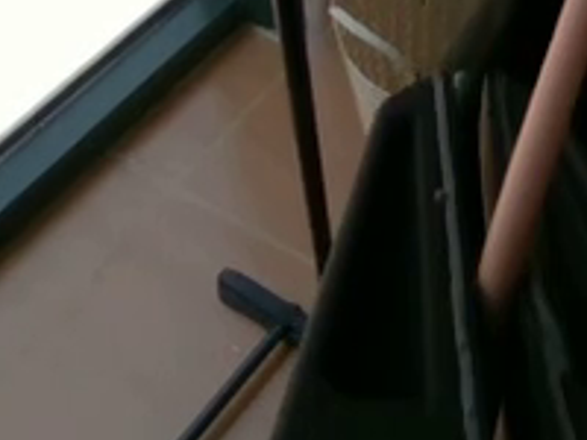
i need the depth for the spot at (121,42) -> 1.69 m.
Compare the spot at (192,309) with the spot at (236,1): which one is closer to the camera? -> The spot at (192,309).
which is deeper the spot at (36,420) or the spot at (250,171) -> The spot at (250,171).
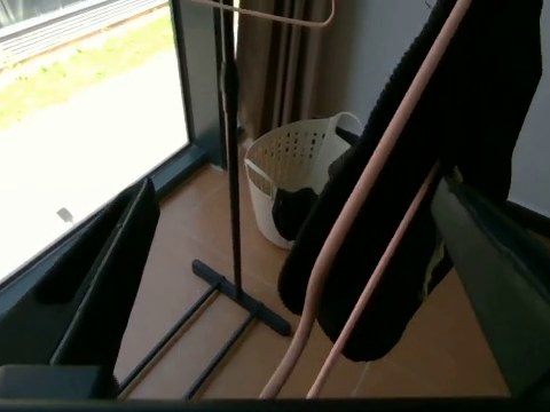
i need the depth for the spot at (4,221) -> 1.20 m.
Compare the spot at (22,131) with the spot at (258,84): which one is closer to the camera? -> The spot at (22,131).
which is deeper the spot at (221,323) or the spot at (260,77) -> The spot at (260,77).
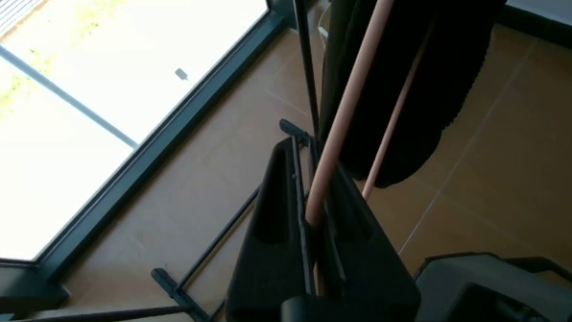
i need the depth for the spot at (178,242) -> 1.25 m.
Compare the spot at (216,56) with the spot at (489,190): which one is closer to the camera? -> The spot at (489,190).
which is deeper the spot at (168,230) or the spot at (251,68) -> The spot at (251,68).
